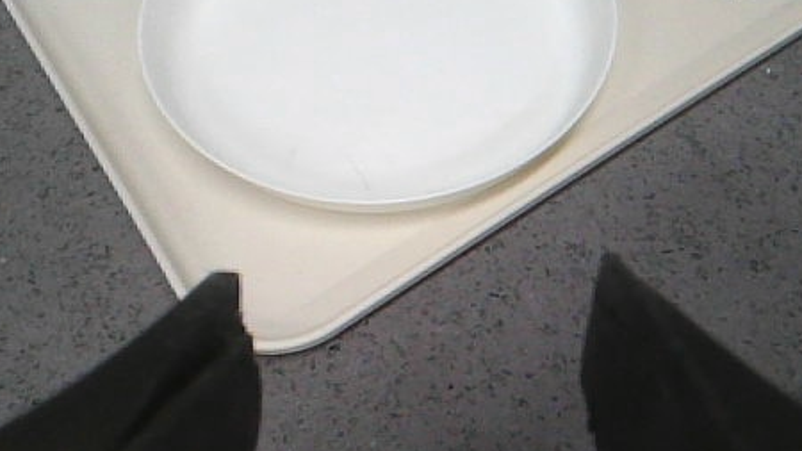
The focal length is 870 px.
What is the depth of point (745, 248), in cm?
29.8
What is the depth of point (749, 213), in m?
0.306
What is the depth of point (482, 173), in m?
0.310
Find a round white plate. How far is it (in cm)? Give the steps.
Position in the image: (375, 32)
Edge pixels: (139, 32), (615, 32)
Span in pixels = 615 - 139 = 476 px
Actual span ≈ 18.1 cm
Depth = focal length * actual span / span in pixels = 870 * 18.1 / 476 = 33.1 cm
